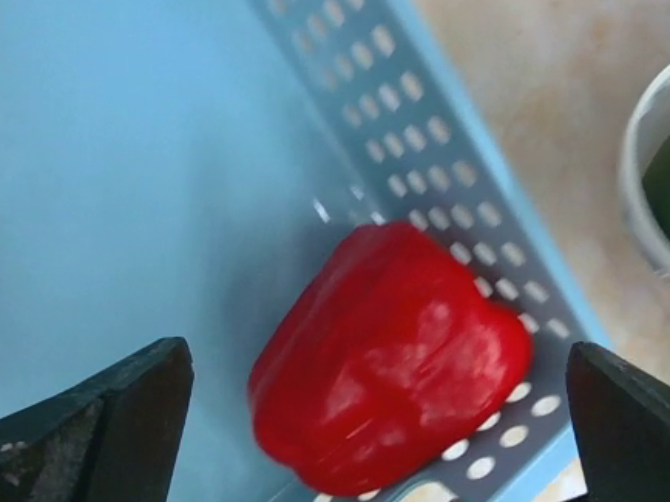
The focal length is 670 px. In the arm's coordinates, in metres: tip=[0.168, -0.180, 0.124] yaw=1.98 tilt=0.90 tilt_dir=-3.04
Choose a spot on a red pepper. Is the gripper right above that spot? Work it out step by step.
Red pepper: pixel (392, 362)
Going straight down, the gripper lands at: (296, 327)
Offset right in the picture: about 0.024 m
Offset up in the picture: about -0.009 m
Picture right, in the arm's axes = (cos(yaw), sin(yaw)) = (cos(1.98), sin(1.98)) = (-0.398, 0.917)
Picture up, in the arm's axes = (-sin(yaw), cos(yaw)) = (-0.917, -0.398)
Move = offset right * picture right + offset up * picture up = 0.024 * (-0.398, 0.917) + (-0.009) * (-0.917, -0.398) = (-0.001, 0.026) m
Target = tip + move = (0.168, -0.180) + (-0.001, 0.026) = (0.167, -0.154) m
Length of the move = sqrt((-0.001)^2 + 0.026^2) = 0.026 m
Lined up (within 0.02 m)? 0.026 >= 0.02, so no
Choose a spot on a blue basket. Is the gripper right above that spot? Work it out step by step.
Blue basket: pixel (187, 99)
Going straight down, the gripper lands at: (296, 327)
Offset right in the picture: about -0.030 m
Offset up in the picture: about 0.077 m
Picture right, in the arm's axes = (cos(yaw), sin(yaw)) = (cos(1.98), sin(1.98)) = (-0.398, 0.917)
Picture up, in the arm's axes = (-sin(yaw), cos(yaw)) = (-0.917, -0.398)
Move = offset right * picture right + offset up * picture up = -0.030 * (-0.398, 0.917) + 0.077 * (-0.917, -0.398) = (-0.059, -0.058) m
Target = tip + move = (0.168, -0.180) + (-0.059, -0.058) = (0.109, -0.238) m
Length of the move = sqrt((-0.059)^2 + (-0.058)^2) = 0.083 m
Lined up (within 0.02 m)? 0.083 >= 0.02, so no
